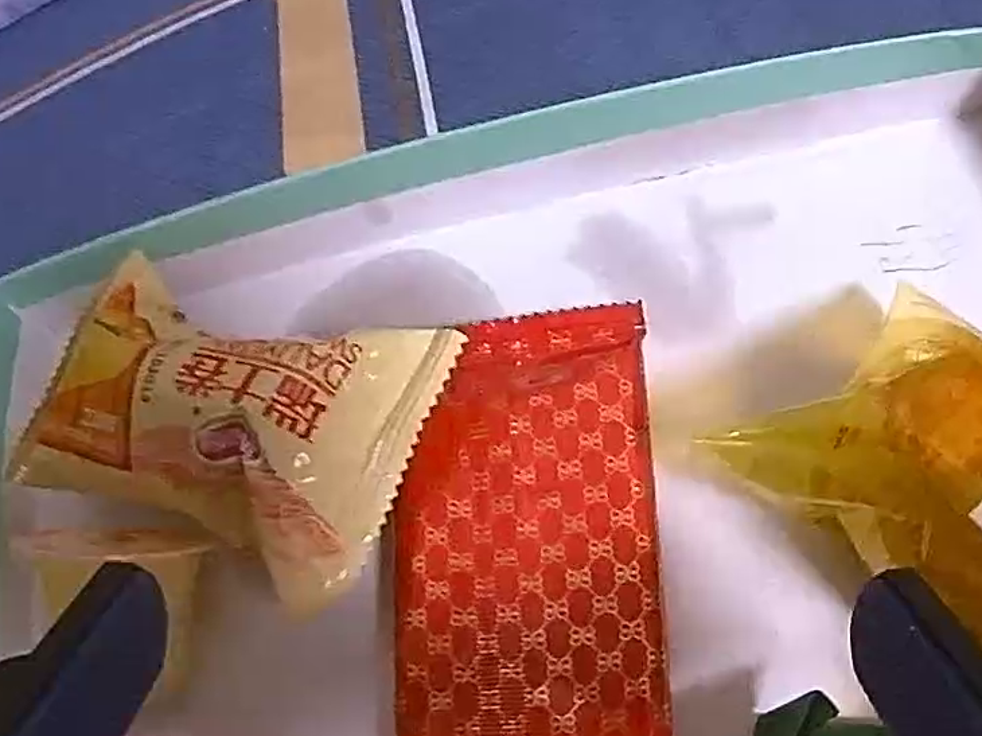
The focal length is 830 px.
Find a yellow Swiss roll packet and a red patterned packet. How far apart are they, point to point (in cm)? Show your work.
Yellow Swiss roll packet: pixel (281, 444), depth ≈ 15.6 cm
Red patterned packet: pixel (536, 711), depth ≈ 14.6 cm
Difference in the image plane ≈ 7.1 cm
Depth difference = 15.6 - 14.6 = 1.0 cm
Straight-line distance = √(difference in the image plane² + depth difference²) = √(7.1² + 1.0²) = 7.2 cm
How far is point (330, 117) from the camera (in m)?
0.247
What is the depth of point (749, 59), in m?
0.223
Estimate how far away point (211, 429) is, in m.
0.157
